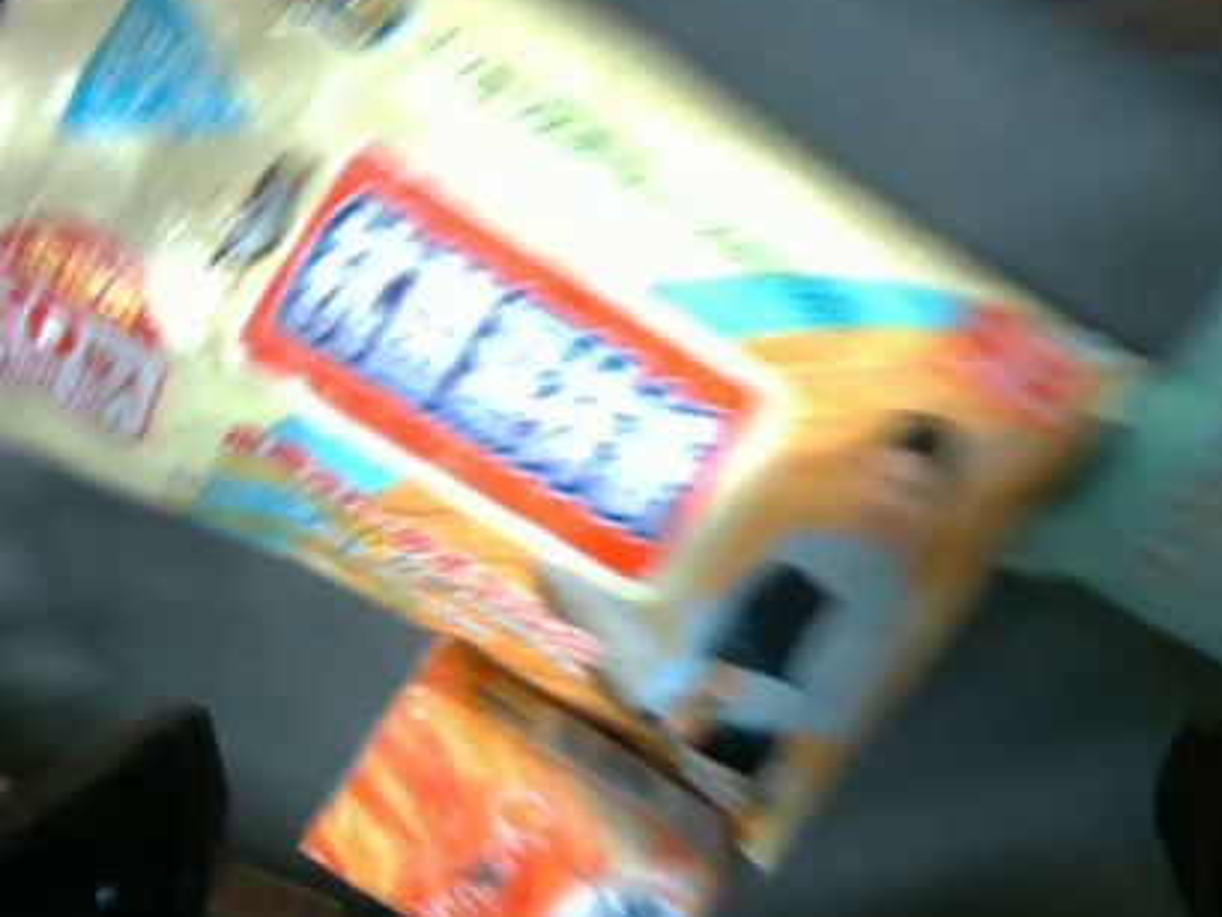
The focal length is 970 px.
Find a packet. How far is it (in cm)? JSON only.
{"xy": [342, 246], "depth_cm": 16.5}
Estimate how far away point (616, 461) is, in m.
0.181
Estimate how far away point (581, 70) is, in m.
0.174
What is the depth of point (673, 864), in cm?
19.8
